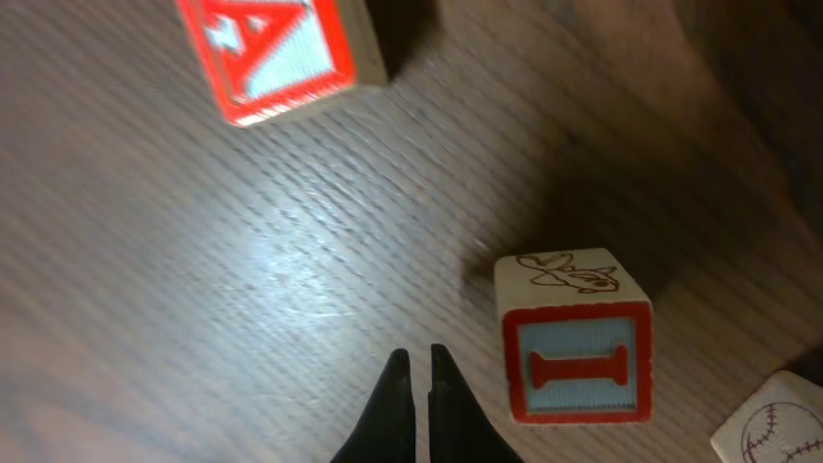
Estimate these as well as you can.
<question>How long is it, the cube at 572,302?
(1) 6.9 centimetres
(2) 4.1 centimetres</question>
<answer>(2) 4.1 centimetres</answer>
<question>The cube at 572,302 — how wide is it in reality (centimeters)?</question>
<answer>2.8 centimetres</answer>
